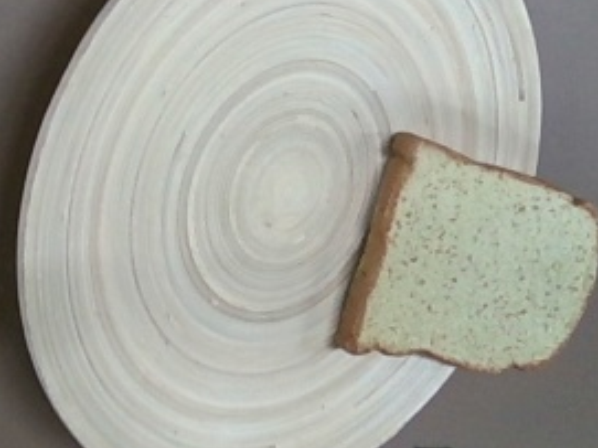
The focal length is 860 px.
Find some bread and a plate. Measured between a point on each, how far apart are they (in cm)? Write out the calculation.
Bread: at (477, 263), depth: about 45.1 cm
Plate: at (232, 197), depth: about 39.8 cm
Gap in the image plane: about 13.6 cm
Depth gap = 45.1 - 39.8 = 5.3 cm
Distance = sqrt(gap in the image plane^2 + depth gap^2) = sqrt(13.6^2 + 5.3^2) = 14.6 cm
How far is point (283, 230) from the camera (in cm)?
42.2
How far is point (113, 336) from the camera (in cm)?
36.2
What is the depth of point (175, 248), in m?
0.383
